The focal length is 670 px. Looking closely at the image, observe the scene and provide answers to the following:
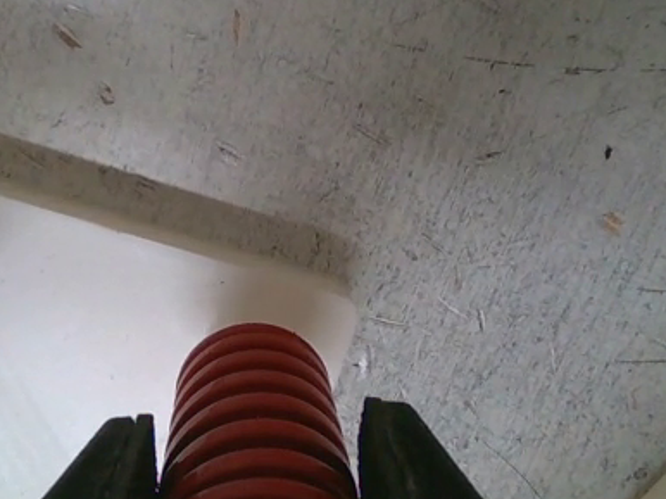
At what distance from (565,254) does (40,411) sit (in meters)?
0.130

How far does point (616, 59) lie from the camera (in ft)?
0.517

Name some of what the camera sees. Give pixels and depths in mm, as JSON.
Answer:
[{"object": "large red spring", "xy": [254, 473], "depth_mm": 83}]

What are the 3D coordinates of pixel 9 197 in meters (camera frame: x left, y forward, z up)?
(0.071, 0.139, 0.011)

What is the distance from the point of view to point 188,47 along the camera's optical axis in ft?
0.466

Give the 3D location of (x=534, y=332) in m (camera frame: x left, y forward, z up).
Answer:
(-0.048, 0.170, -0.020)

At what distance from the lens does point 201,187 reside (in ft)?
0.490

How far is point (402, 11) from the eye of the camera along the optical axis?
0.484 feet

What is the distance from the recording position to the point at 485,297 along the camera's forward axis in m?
0.166

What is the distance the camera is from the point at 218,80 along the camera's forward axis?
0.474ft

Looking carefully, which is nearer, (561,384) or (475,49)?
(475,49)

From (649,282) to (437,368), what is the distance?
55mm

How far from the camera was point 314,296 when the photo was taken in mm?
158

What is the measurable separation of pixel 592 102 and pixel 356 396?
0.087m

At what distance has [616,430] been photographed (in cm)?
18.0

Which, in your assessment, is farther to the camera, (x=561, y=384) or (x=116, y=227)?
(x=561, y=384)
